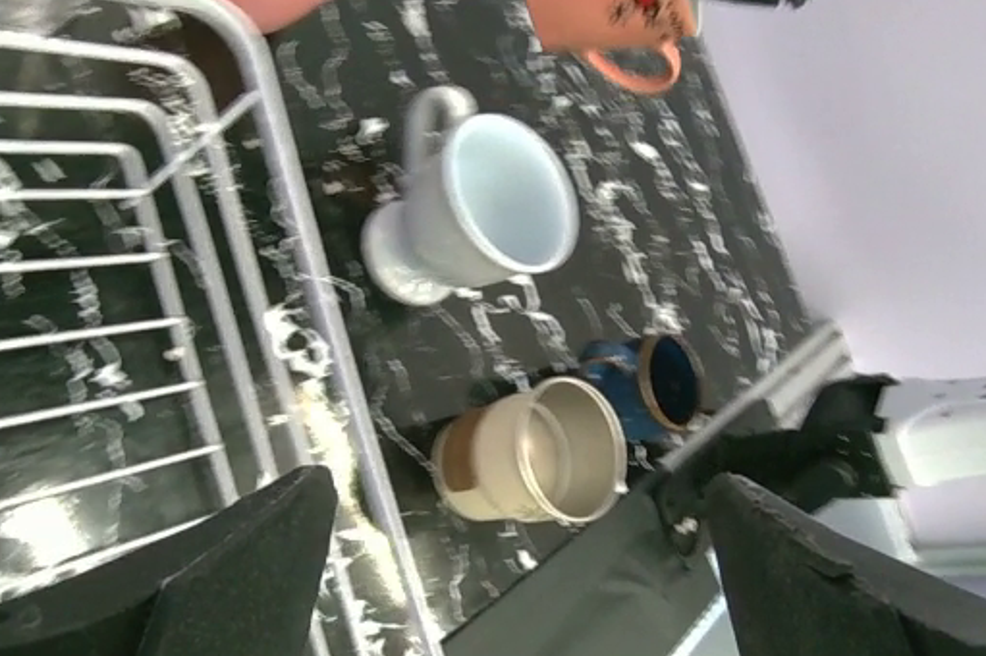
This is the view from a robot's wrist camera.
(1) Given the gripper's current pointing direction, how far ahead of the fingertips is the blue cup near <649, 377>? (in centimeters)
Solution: 21.8 cm
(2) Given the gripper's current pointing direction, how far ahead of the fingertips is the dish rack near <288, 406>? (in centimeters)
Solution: 15.8 cm
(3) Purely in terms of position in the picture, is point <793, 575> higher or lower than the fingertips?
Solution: Lower
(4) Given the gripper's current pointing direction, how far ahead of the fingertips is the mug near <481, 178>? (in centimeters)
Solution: 27.2 cm
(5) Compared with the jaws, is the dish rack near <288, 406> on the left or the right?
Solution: Left
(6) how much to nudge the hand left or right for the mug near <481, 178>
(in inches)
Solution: Left 1.0 in
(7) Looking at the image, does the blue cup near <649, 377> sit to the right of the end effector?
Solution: Yes
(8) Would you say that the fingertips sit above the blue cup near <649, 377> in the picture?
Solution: No
